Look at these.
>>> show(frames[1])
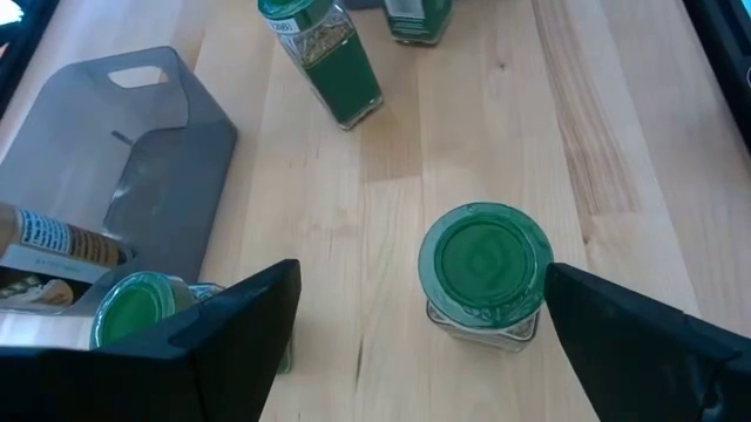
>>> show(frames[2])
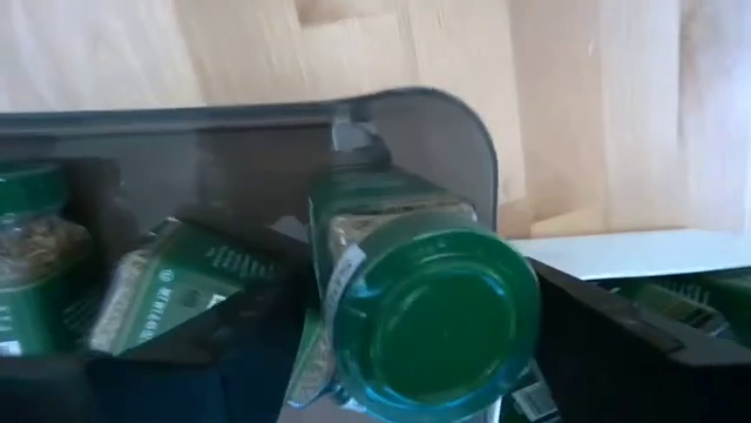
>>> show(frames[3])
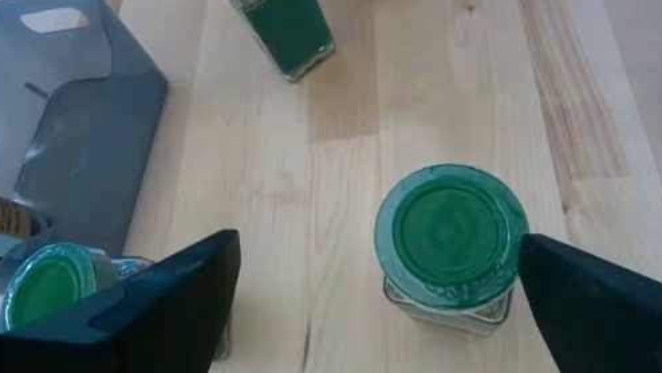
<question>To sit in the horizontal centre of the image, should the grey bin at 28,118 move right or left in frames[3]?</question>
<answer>right</answer>
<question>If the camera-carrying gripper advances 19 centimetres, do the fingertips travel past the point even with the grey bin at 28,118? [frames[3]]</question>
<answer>nope</answer>
